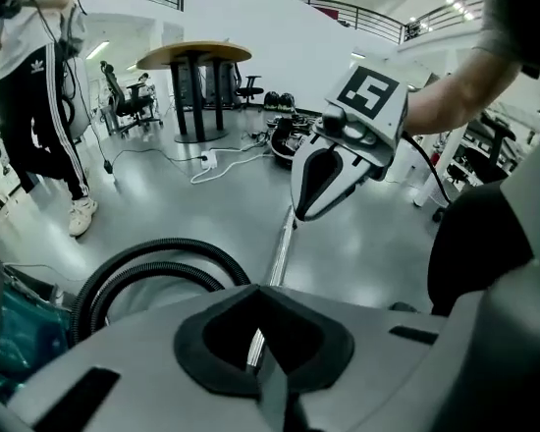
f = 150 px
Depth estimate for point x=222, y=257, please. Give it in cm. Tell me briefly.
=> Point x=222, y=257 is at a depth of 40.3cm.
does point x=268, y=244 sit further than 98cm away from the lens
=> no
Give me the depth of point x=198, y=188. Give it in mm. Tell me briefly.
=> Point x=198, y=188 is at a depth of 691mm.
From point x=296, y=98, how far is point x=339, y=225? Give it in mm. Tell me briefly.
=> The real-world distance between point x=296, y=98 and point x=339, y=225 is approximately 3573mm.
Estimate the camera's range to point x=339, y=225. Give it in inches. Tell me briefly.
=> Looking through the camera, point x=339, y=225 is about 24.2in away.
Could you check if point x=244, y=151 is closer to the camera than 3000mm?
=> yes
